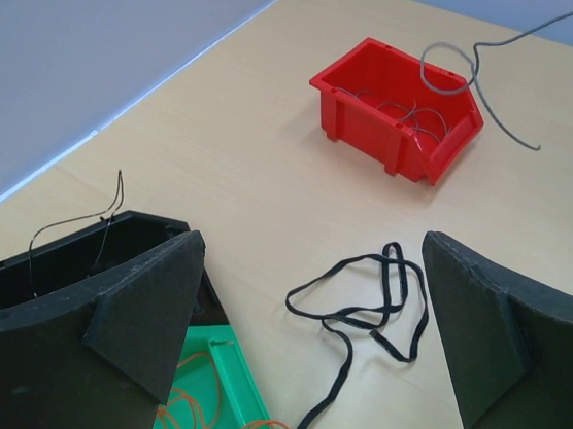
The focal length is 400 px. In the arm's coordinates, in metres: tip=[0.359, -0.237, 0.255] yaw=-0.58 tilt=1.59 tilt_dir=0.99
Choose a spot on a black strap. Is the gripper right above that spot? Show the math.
Black strap: pixel (342, 315)
Going straight down, the gripper lands at: (331, 399)
Gap right in the image: about 0.010 m
Gap up in the image: about 0.072 m
Image right, in the arm's axes = (cos(yaw), sin(yaw)) = (cos(-0.58), sin(-0.58)) = (0.836, -0.548)
Image up, in the arm's axes = (-sin(yaw), cos(yaw)) = (0.548, 0.836)
Move = gap right * image right + gap up * image up = 0.010 * (0.836, -0.548) + 0.072 * (0.548, 0.836) = (0.048, 0.055) m
New position = tip + move = (0.359, -0.237) + (0.048, 0.055) = (0.407, -0.182) m
Distance to move = sqrt(0.048^2 + 0.055^2) = 0.073 m
Lined up (within 0.02 m)? 0.073 >= 0.02, so no
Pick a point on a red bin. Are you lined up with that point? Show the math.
Red bin: pixel (365, 80)
Going straight down, the gripper lands at: (331, 399)
Gap right in the image: about 0.049 m
Gap up in the image: about 0.388 m
Image right, in the arm's axes = (cos(yaw), sin(yaw)) = (cos(-0.58), sin(-0.58)) = (0.836, -0.548)
Image up, in the arm's axes = (-sin(yaw), cos(yaw)) = (0.548, 0.836)
Move = gap right * image right + gap up * image up = 0.049 * (0.836, -0.548) + 0.388 * (0.548, 0.836) = (0.254, 0.298) m
New position = tip + move = (0.359, -0.237) + (0.254, 0.298) = (0.613, 0.061) m
Distance to move = sqrt(0.254^2 + 0.298^2) = 0.392 m
Lined up (within 0.02 m)? 0.392 >= 0.02, so no
